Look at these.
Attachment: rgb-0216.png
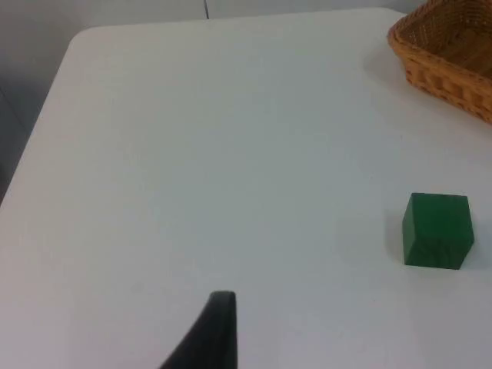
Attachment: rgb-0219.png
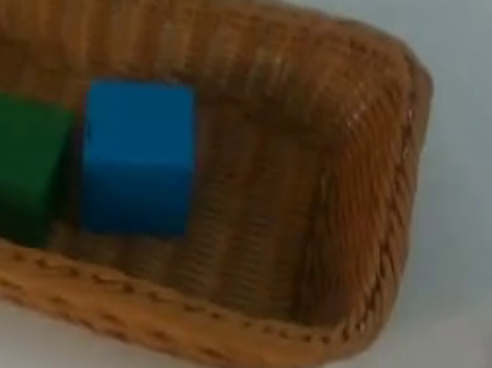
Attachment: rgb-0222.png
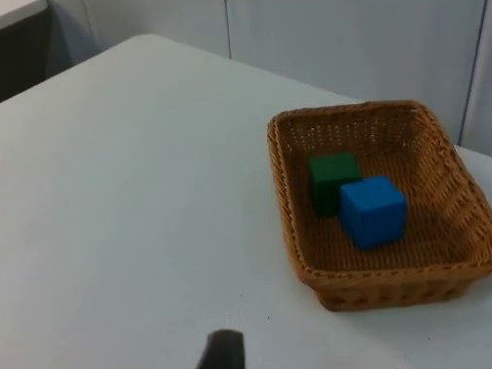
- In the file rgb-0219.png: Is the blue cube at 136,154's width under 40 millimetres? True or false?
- false
